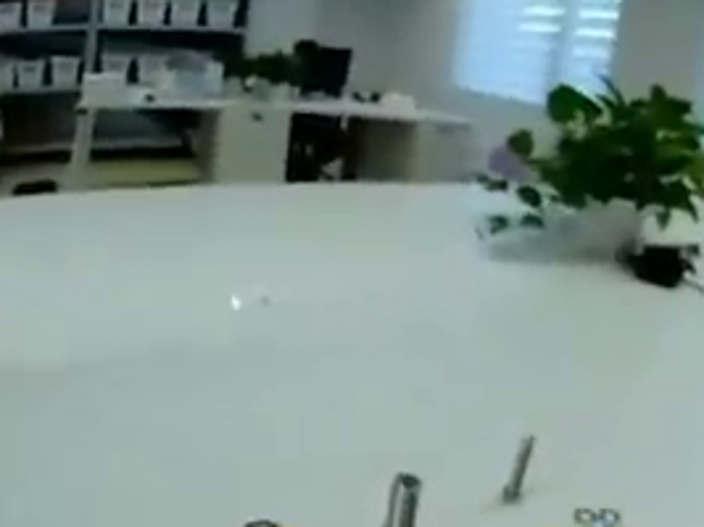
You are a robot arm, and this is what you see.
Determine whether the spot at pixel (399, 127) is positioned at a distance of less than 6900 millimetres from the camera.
Yes
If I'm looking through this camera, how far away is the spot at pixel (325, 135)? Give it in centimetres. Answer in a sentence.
Measured from the camera, the spot at pixel (325, 135) is 399.8 centimetres away.
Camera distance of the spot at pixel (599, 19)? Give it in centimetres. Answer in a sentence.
The spot at pixel (599, 19) lies at roughly 295.8 centimetres from the camera.
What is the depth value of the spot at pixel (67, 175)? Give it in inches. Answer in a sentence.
In this image, the depth of the spot at pixel (67, 175) is roughly 137.3 inches.
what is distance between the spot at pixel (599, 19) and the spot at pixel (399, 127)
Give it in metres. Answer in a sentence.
The segment joining the spot at pixel (599, 19) and the spot at pixel (399, 127) has a length of 1.497 metres.
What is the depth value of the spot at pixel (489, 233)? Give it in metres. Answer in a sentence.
The spot at pixel (489, 233) sits 0.942 metres from the camera.
